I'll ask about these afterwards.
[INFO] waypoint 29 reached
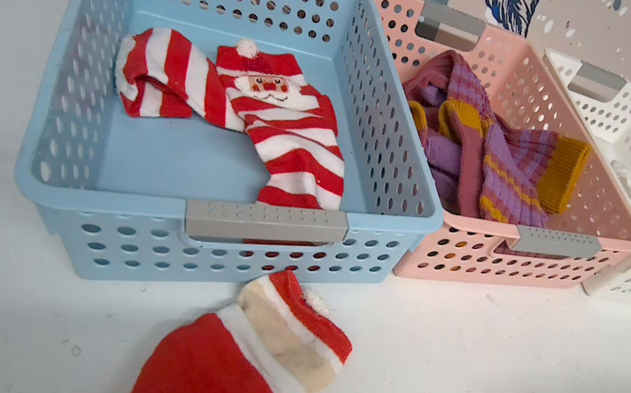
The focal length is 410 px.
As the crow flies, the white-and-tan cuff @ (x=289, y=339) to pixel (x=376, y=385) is 6.4 centimeters.
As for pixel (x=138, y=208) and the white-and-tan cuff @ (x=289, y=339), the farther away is the white-and-tan cuff @ (x=289, y=339).
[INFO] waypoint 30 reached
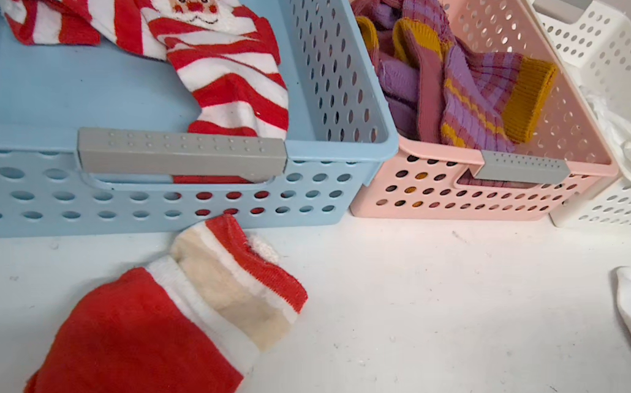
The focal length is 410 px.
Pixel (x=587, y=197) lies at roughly 32.8 centimeters from the camera.
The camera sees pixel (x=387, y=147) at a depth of 22.0 centimeters.
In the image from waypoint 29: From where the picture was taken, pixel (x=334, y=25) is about 45.1 centimeters away.
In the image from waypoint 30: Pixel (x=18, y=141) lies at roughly 16.9 centimeters from the camera.
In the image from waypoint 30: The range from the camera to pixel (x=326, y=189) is 24.6 centimeters.
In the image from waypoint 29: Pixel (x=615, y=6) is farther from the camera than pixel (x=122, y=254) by 30.4 centimeters.
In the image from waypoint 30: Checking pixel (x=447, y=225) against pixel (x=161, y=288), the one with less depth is pixel (x=161, y=288).
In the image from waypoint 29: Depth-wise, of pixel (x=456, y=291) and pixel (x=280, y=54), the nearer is pixel (x=456, y=291).
